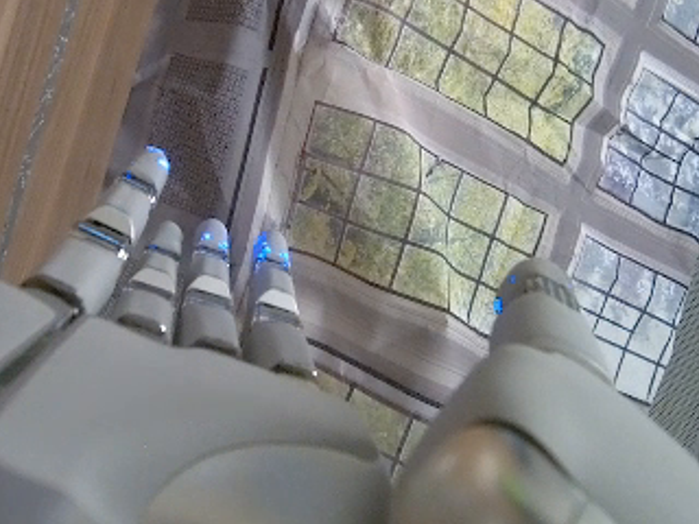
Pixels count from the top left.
- What's the 3D distance the spot at column 413, row 25 to the spot at column 271, row 101, in cm? Digits only.
= 18.1
- Please tell me the depth of the spot at column 234, row 116 as seen from the camera. In cm, please. Digits only.
= 53.6
- Of the spot at column 413, row 25 and the spot at column 586, row 280, which one is farther from the camera?
= spot at column 586, row 280
- How much further away from here is the spot at column 470, row 38 than the spot at column 73, row 44, in cm? Digits only.
= 29.7
- Checking: how far is the spot at column 381, row 38 from my camera right now, in cm? Digits only.
= 55.3
